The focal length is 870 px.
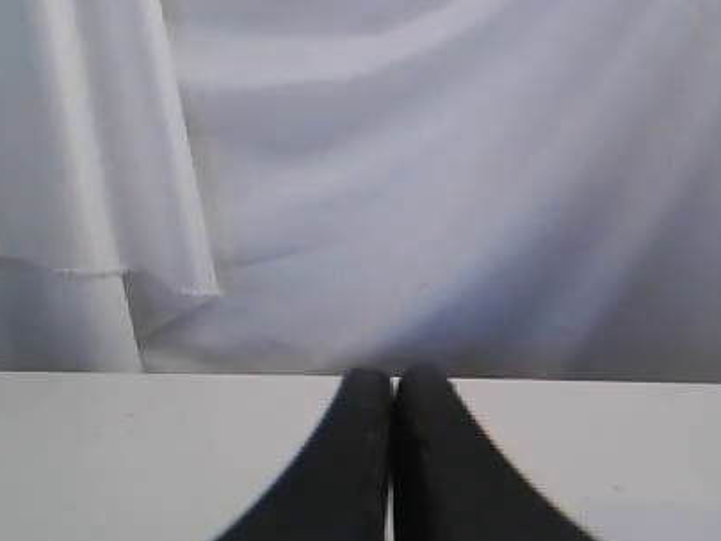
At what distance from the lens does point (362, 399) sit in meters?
0.105

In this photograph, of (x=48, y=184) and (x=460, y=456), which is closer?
(x=460, y=456)

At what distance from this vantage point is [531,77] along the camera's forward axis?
842 millimetres

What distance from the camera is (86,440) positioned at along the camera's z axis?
0.676m

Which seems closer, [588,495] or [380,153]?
[588,495]

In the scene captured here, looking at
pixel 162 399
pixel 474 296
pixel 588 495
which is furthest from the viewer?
pixel 474 296

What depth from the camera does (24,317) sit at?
3.047 feet

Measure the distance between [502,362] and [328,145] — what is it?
0.291 m

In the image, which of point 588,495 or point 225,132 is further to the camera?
point 225,132

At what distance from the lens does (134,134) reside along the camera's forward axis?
88.1 cm

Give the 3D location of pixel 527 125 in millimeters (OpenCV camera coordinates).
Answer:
(165, -143, 853)

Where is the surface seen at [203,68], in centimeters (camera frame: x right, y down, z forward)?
(-15.9, -20.5, 88.5)

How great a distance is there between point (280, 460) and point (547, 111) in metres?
0.435

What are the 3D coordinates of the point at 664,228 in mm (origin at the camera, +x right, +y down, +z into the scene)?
(306, -42, 874)

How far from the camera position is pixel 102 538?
1.814 ft

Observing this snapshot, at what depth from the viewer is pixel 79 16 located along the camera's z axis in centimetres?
84.7

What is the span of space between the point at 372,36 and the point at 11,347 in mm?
498

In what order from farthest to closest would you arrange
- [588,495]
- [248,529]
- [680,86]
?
[680,86] → [588,495] → [248,529]

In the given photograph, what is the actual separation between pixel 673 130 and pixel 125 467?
584 millimetres

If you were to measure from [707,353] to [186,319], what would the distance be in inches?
21.95

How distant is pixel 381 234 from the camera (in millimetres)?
901

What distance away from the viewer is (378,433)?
9.6 cm

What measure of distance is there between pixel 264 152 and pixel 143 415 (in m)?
0.317
